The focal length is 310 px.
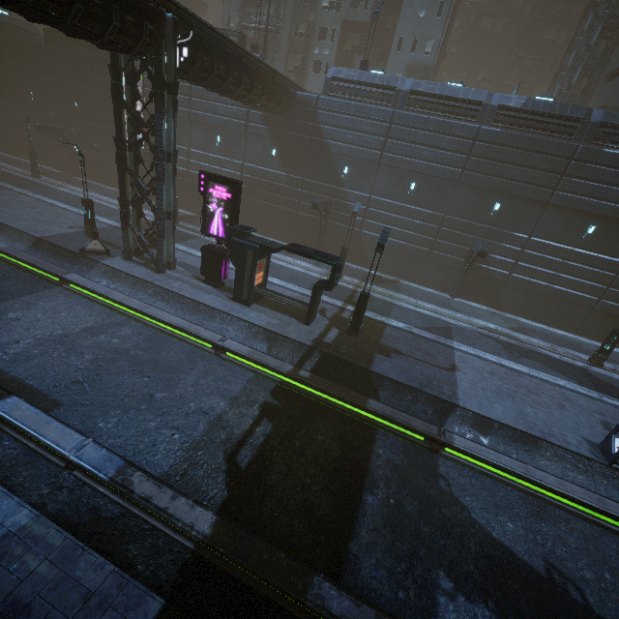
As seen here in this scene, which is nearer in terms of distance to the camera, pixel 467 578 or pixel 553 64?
pixel 467 578

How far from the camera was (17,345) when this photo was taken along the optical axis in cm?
1241

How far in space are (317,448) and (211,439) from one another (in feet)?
12.2

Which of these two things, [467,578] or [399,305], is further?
[399,305]

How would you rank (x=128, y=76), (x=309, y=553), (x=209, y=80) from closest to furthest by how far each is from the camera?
(x=309, y=553)
(x=128, y=76)
(x=209, y=80)

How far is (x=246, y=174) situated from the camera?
2836 cm

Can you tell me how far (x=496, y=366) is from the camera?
1678 cm

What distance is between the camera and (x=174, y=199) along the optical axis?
1723 cm

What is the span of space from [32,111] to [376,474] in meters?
49.6

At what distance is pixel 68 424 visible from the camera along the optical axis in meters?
9.91

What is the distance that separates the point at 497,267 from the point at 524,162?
729cm

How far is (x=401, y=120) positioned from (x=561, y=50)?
44884 mm

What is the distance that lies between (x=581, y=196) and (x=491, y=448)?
18.6 meters

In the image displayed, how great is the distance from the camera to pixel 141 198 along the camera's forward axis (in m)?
18.0

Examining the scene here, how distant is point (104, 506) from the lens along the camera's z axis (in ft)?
26.3

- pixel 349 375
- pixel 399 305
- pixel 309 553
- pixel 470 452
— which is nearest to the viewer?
pixel 309 553

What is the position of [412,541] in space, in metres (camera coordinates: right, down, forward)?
(2.97, 6.68, 8.93)

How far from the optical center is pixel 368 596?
758 centimetres

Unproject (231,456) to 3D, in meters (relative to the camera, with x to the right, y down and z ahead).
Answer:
(-2.54, 4.80, 10.08)

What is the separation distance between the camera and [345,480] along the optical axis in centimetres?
1019

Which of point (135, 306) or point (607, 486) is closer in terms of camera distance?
point (607, 486)

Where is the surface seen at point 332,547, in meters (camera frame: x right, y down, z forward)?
(0.61, 6.43, 8.34)

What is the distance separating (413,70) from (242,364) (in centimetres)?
3610
